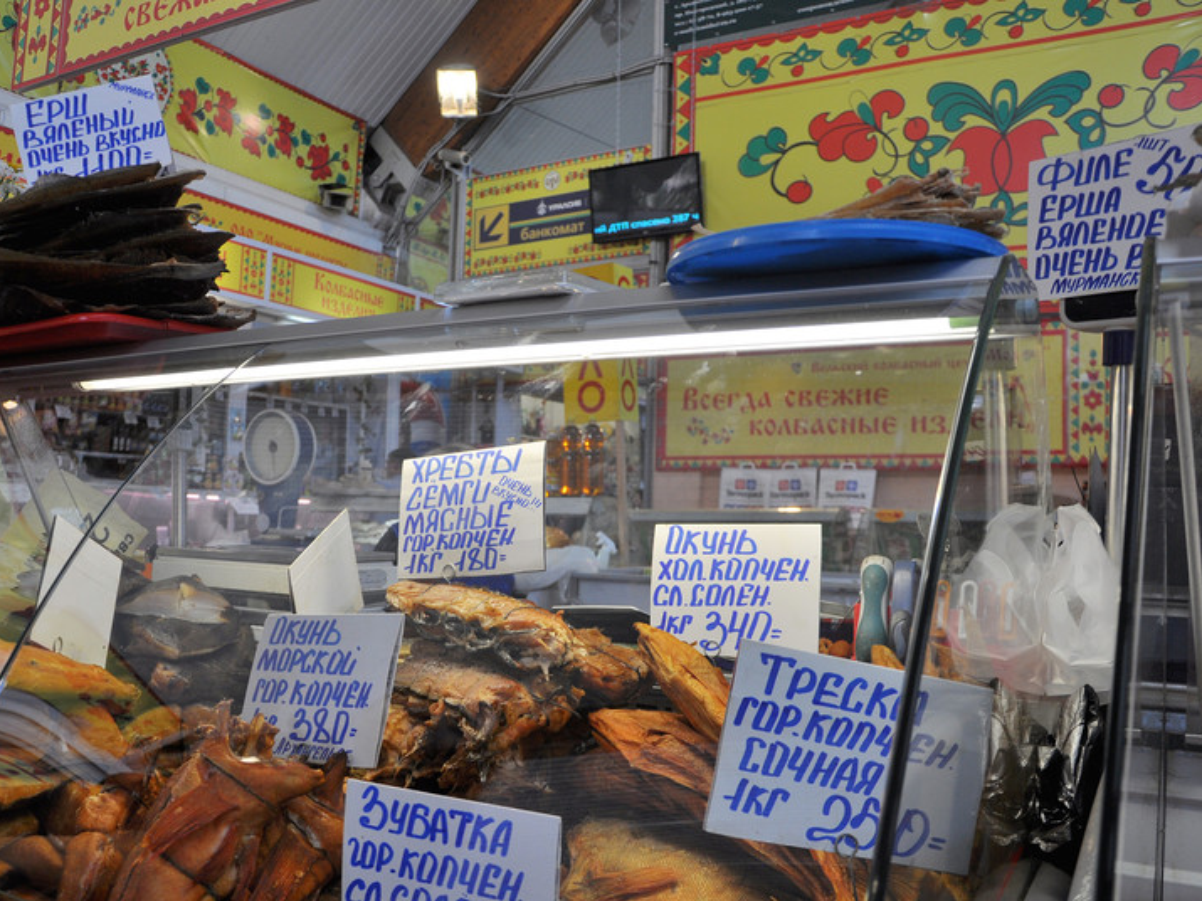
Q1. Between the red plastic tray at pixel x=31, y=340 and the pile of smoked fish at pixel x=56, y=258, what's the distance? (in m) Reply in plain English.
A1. The real-world distance between the red plastic tray at pixel x=31, y=340 and the pile of smoked fish at pixel x=56, y=258 is approximately 0.11 metres.

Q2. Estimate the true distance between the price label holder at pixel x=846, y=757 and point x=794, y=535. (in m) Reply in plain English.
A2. The price label holder at pixel x=846, y=757 and point x=794, y=535 are 0.28 metres apart.

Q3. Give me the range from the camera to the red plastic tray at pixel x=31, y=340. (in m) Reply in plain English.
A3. The distance between the camera and the red plastic tray at pixel x=31, y=340 comes out to 1.63 metres.

